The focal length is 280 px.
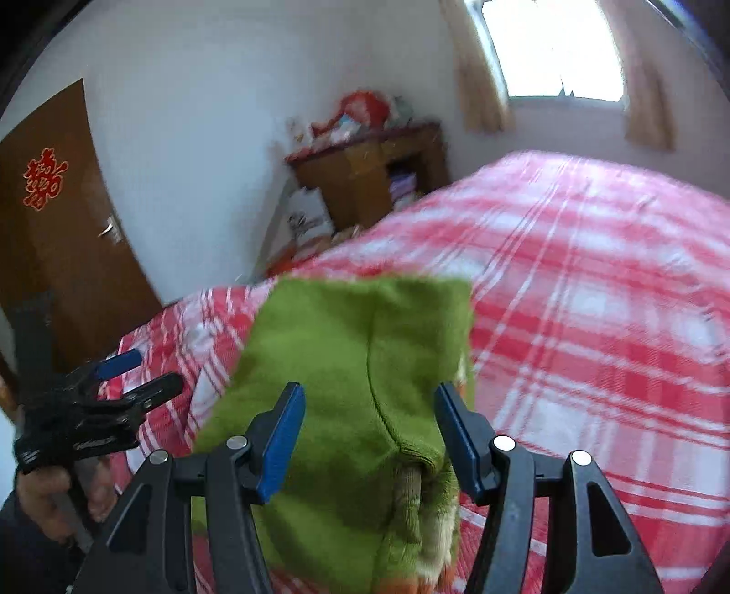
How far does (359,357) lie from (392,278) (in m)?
0.09

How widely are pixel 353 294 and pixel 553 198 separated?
51.2 centimetres

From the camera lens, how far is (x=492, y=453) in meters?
0.07

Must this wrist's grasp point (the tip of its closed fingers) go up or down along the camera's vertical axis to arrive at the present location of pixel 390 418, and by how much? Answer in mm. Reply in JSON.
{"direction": "down", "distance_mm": 22}

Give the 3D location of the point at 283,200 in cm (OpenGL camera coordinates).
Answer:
(-58.2, 78.4, -176.9)

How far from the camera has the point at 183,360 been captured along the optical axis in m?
0.31

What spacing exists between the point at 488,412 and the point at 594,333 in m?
0.14

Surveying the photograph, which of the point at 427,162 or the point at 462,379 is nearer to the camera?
the point at 462,379

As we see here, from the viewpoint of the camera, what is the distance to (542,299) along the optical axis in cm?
24.8

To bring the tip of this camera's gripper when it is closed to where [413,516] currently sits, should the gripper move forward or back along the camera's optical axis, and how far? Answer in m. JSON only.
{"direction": "back", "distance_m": 0.023}

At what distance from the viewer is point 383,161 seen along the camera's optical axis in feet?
5.18

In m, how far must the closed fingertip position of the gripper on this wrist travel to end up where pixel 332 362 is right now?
0.07

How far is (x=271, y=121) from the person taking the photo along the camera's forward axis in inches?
59.47

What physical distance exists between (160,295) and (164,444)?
5.109 feet

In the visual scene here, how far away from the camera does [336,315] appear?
0.26 meters

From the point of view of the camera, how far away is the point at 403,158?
1.89m

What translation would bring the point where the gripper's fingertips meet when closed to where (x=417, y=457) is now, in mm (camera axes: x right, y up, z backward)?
(23, -32, 10)

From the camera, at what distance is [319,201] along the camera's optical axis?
169.0 cm

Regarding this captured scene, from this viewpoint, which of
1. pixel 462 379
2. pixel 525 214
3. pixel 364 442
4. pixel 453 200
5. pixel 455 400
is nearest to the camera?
pixel 455 400

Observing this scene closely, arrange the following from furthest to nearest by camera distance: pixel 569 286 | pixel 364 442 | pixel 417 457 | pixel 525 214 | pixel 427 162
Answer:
pixel 427 162 > pixel 525 214 > pixel 569 286 > pixel 364 442 > pixel 417 457

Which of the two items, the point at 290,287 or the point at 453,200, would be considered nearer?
the point at 290,287

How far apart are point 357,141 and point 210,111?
39.05 inches

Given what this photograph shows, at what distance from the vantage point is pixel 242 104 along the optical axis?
1335 millimetres

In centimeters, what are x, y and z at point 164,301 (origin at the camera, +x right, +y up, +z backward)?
(-123.7, 7.2, -138.7)

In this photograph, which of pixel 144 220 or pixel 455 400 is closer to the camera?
pixel 455 400

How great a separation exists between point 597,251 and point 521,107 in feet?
6.28

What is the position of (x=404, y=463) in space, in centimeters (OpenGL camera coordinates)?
(1.8, -7.3, -12.2)
